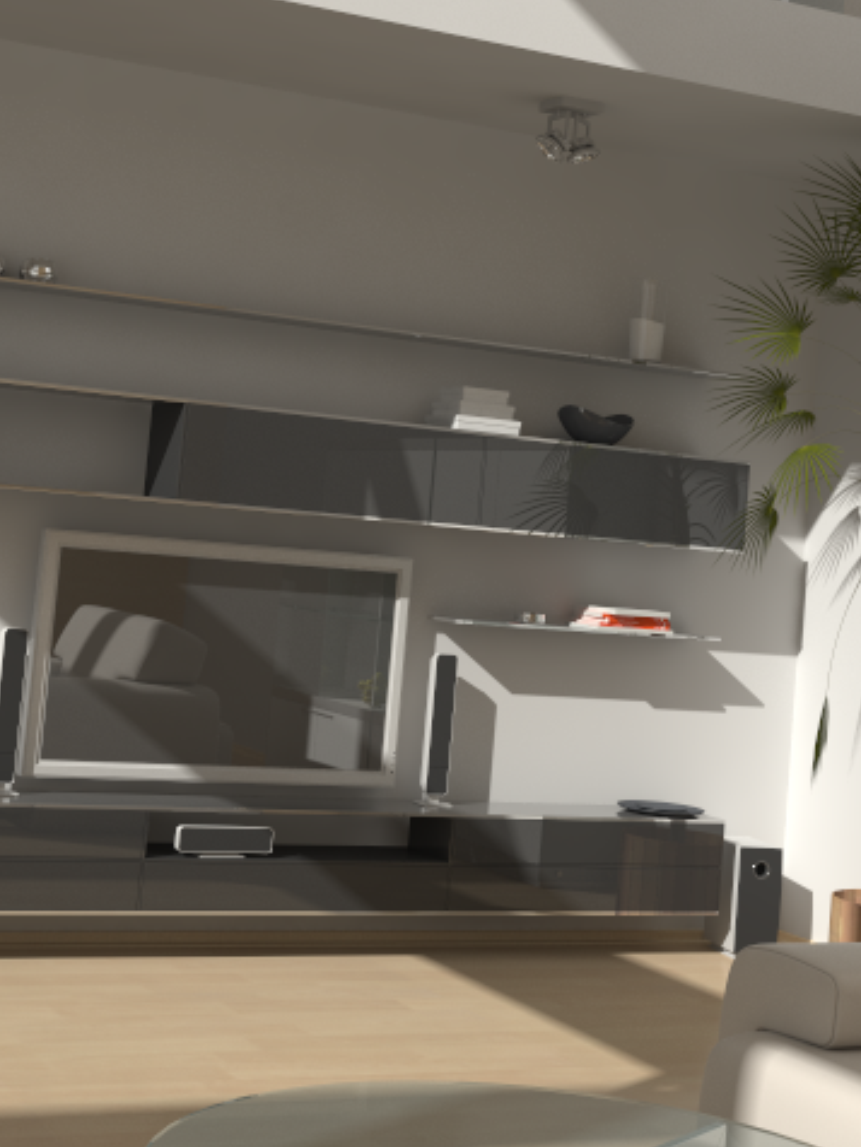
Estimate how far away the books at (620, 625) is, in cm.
718.9
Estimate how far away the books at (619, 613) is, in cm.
718.5
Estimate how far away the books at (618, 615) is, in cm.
719.7
